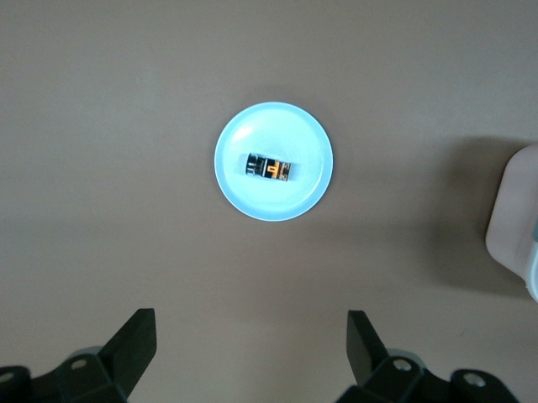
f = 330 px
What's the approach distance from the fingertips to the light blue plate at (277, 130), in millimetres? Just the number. 364
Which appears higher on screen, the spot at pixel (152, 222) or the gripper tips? the spot at pixel (152, 222)
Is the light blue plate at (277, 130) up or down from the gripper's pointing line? up
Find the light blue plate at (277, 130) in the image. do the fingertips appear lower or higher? lower
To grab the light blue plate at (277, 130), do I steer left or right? right
